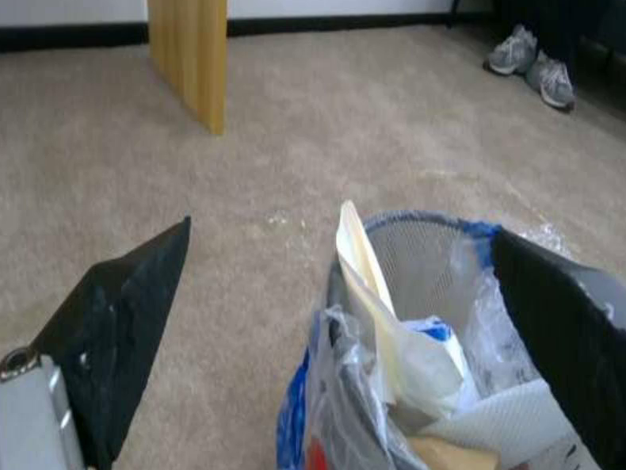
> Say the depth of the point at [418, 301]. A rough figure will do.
That's 383 mm.
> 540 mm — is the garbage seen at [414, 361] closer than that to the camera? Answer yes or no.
Yes
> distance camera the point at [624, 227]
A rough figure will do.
It's 1036 mm away.
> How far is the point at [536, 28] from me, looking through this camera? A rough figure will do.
The camera is 1771 mm from the point at [536, 28].
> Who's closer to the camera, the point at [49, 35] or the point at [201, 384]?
The point at [201, 384], it seems.
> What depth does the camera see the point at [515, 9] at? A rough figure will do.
1839 mm from the camera.
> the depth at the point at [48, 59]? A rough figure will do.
1018 mm, roughly.
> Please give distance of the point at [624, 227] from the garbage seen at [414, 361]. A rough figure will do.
Looks like 1092 mm.
